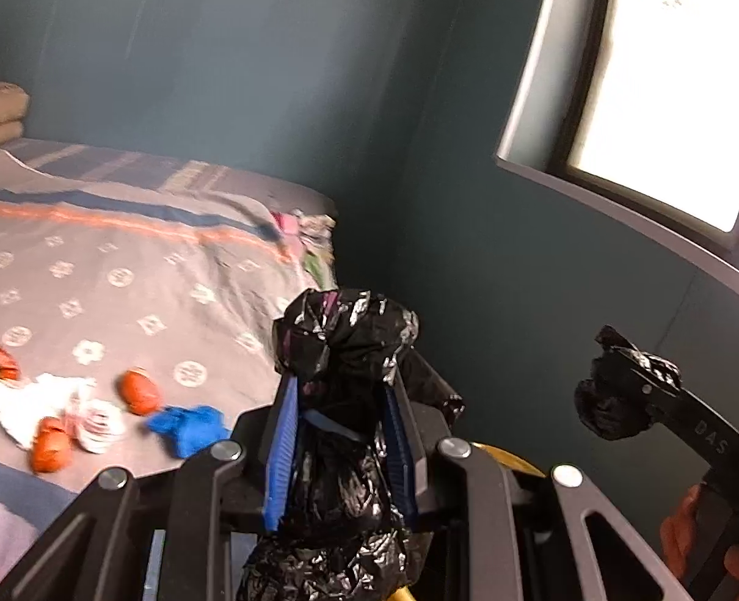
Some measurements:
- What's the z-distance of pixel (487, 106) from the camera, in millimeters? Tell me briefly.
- From the viewpoint of this photo, pixel (487, 106) is 1016 millimeters away.
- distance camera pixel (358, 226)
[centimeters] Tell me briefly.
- Pixel (358, 226) lies at roughly 182.2 centimeters from the camera.
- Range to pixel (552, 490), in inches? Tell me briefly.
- The distance from the camera to pixel (552, 490) is 2.6 inches.
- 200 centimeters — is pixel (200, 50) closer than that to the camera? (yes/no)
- yes
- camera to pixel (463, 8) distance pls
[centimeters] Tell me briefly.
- In this image, the depth of pixel (463, 8) is roughly 129.2 centimeters.
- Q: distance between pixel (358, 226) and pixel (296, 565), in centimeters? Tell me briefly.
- The 3D distance between pixel (358, 226) and pixel (296, 565) comes to 178.3 centimeters.
